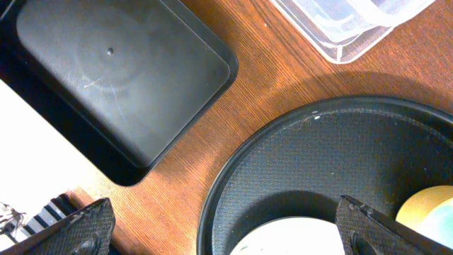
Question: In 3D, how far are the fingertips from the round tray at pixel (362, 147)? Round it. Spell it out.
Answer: twenty-three centimetres

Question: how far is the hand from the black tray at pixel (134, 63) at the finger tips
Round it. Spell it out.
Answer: twenty-three centimetres

